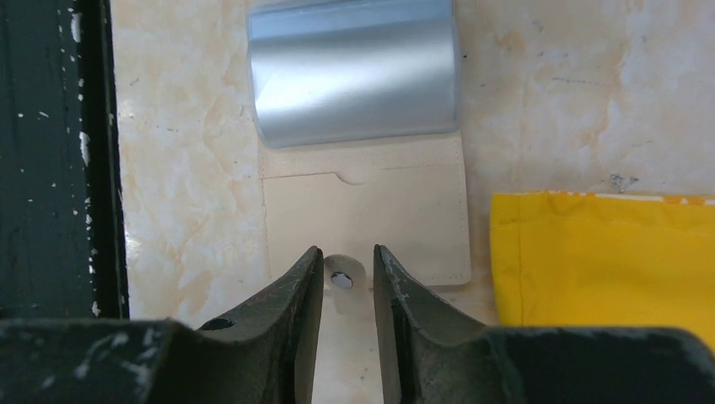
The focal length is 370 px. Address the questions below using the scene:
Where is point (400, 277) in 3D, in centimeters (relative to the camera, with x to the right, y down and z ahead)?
(1.3, 2.1, 10.8)

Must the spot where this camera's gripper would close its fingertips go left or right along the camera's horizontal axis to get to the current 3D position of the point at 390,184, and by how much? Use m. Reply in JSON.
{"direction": "right", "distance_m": 0.021}

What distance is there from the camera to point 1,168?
0.207 m

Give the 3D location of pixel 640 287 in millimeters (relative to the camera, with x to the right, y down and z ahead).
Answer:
(139, 41, 178)

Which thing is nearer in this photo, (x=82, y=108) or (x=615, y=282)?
(x=615, y=282)

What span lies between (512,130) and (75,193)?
0.793 feet

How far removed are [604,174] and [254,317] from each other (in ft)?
0.597

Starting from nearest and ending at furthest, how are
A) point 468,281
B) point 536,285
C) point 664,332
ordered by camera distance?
point 664,332 → point 536,285 → point 468,281

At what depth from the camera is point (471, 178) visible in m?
0.187

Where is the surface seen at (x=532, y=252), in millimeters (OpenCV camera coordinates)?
(80, 22, 166)

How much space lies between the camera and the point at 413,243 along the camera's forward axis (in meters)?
0.194

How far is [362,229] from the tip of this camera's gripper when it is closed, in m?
0.048

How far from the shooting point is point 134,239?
208mm

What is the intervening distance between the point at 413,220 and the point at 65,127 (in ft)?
0.656

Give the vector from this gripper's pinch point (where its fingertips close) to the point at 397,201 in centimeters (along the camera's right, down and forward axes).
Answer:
(2.5, -2.2, 4.3)

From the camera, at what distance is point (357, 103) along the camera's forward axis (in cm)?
17.4

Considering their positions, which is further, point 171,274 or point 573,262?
point 171,274

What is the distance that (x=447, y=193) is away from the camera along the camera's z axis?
0.189 meters

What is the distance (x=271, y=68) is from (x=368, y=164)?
0.067m

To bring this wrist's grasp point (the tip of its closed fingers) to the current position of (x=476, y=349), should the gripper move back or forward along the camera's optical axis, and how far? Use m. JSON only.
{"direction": "back", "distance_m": 0.109}

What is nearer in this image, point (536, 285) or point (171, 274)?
point (536, 285)

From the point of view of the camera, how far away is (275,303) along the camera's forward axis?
0.287ft

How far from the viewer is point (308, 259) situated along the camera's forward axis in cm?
12.5

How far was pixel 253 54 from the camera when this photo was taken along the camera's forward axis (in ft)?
0.568

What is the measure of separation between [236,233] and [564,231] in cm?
17.1

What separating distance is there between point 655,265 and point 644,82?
0.292ft

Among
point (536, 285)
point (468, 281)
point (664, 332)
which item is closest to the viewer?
point (664, 332)
